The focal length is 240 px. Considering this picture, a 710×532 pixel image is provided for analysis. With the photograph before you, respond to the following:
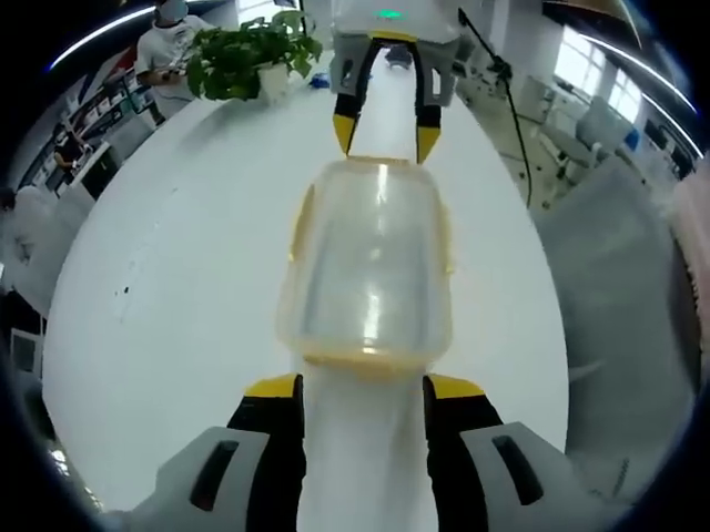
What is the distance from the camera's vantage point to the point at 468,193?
0.293m

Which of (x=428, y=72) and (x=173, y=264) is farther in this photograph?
(x=173, y=264)

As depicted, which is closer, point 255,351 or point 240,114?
point 255,351

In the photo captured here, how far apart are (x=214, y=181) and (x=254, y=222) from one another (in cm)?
15.4

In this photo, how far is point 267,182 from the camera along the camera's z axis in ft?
1.003

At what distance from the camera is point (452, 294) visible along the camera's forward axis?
21.8cm

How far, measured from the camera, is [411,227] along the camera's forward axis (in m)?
0.207

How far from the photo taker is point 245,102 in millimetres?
543

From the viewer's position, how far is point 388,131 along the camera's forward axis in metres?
0.377

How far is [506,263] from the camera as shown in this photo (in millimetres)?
236

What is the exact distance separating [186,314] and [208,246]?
91 millimetres

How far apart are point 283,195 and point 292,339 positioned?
0.189m

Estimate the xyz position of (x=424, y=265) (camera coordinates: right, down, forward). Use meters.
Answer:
(0.054, -0.001, 0.200)

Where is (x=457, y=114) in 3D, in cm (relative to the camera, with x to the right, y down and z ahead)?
(22.8, -36.2, 44.4)

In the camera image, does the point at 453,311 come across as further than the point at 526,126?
No

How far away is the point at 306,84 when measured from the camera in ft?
1.890

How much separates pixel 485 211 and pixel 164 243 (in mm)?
459

